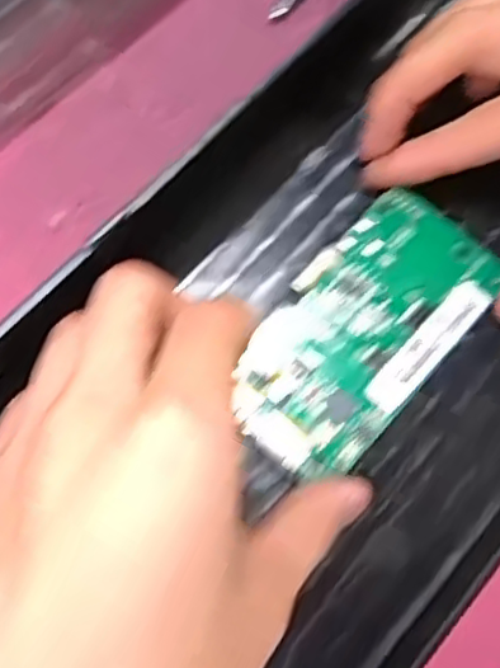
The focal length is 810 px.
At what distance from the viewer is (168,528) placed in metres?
0.173

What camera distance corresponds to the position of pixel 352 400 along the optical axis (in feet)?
0.819

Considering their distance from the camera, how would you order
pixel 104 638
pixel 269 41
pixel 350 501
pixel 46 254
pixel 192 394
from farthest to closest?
pixel 269 41
pixel 46 254
pixel 350 501
pixel 192 394
pixel 104 638

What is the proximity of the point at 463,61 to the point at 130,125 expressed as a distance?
0.112 metres

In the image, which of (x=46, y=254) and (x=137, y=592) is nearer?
(x=137, y=592)

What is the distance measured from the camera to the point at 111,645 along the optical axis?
0.526 feet

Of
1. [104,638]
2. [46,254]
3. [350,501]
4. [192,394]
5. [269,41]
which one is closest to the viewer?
[104,638]

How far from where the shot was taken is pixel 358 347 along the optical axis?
25.5 centimetres

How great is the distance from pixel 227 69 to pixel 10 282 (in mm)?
110

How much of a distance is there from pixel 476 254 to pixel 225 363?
10.9 cm

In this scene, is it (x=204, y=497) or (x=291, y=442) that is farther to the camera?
(x=291, y=442)

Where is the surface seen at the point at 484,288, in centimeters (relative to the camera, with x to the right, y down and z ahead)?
(7.3, -1.5, 26.5)

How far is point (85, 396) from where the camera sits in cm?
18.3

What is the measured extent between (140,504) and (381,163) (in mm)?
152

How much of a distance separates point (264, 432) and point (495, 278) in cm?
9.2

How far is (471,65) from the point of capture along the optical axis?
25.6 cm

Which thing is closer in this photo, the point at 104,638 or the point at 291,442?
the point at 104,638

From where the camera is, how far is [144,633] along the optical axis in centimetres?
16.3

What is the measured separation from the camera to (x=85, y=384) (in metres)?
0.186

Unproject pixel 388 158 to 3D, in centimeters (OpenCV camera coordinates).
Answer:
(4.6, -5.9, 27.0)

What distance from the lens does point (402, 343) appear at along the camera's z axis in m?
0.256

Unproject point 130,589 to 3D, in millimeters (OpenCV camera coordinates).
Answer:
(-25, 51, 165)

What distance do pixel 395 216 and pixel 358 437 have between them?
7.5cm
